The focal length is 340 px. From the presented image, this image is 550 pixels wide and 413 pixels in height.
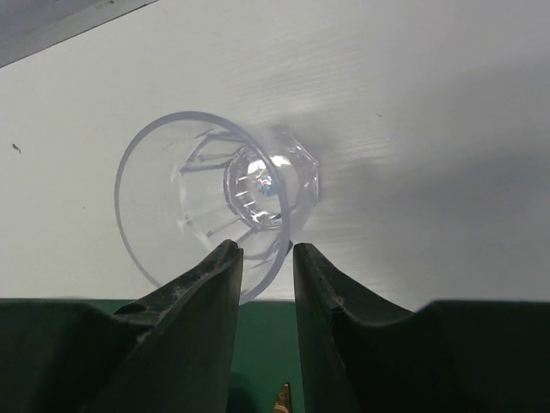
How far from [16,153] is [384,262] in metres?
0.331

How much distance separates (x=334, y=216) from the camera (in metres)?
0.213

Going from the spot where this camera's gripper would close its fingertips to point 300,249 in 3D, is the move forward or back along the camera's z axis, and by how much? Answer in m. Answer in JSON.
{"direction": "back", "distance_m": 0.024}

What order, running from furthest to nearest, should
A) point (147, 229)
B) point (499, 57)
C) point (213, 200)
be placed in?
point (147, 229)
point (213, 200)
point (499, 57)

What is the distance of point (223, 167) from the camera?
0.232 meters

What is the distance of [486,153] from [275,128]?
4.78 inches

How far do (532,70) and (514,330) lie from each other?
19.0 cm

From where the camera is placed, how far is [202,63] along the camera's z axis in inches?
9.00

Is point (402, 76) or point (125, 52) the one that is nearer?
point (402, 76)

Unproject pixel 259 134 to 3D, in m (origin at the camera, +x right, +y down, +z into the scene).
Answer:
(-0.008, -0.045, 0.221)

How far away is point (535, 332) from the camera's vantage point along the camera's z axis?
32mm

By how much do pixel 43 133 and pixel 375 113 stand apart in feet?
0.910

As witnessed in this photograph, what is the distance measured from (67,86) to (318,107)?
0.211m

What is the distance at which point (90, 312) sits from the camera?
0.107 feet

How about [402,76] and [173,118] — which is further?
[173,118]

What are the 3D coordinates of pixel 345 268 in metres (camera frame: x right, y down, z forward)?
(0.046, 0.041, 0.215)

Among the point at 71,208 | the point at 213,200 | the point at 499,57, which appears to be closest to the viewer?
the point at 499,57

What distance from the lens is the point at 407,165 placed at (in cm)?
19.4

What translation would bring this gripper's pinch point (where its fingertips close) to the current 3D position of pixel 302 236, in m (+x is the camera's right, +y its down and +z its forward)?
(0.022, 0.002, 0.072)

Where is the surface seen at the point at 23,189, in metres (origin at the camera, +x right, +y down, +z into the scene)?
(-0.232, -0.013, 0.311)

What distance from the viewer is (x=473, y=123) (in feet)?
0.588

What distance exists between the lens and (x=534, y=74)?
0.548 feet

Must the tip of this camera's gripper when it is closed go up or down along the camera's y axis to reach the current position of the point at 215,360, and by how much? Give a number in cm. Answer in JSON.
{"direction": "down", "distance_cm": 2.0}

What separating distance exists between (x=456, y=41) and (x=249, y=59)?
0.120 m

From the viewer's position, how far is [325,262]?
11.0 centimetres

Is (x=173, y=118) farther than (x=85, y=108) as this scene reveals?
No

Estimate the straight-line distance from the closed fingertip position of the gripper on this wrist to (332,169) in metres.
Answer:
0.082
